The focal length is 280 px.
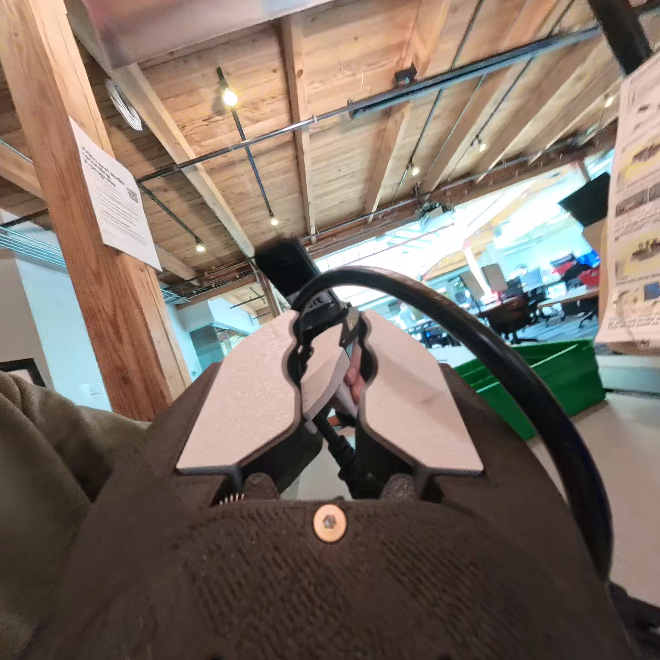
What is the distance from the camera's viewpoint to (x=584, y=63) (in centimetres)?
352.1

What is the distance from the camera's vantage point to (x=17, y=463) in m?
0.268

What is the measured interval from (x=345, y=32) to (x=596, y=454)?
132.02 inches

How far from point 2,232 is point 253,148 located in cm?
249.3

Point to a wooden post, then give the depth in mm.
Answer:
(89, 250), 860 mm

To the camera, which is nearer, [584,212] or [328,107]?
[584,212]

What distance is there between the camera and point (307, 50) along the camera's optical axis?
2.367 metres

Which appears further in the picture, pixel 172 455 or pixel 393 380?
pixel 393 380

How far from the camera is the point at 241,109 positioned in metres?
2.684

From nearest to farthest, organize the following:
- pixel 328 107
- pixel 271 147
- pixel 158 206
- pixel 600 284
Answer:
1. pixel 600 284
2. pixel 328 107
3. pixel 271 147
4. pixel 158 206

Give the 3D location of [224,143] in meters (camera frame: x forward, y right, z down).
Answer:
(2.968, -1.133, -1.999)

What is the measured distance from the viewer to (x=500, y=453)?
6.6 cm

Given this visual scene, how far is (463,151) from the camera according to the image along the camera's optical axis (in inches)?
185.68

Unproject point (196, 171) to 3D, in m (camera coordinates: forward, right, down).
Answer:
(2.916, -1.410, -1.670)

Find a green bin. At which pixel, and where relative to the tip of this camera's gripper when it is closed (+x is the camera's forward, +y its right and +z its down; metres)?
[569, 378], offset (0.302, 0.386, 0.086)

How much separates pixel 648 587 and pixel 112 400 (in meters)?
1.071

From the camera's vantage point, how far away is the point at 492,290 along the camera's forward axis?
2999 millimetres

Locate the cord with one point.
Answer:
[500, 357]

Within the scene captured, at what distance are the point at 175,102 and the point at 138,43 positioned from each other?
1394 mm

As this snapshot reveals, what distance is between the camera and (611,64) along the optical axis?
163.80 inches
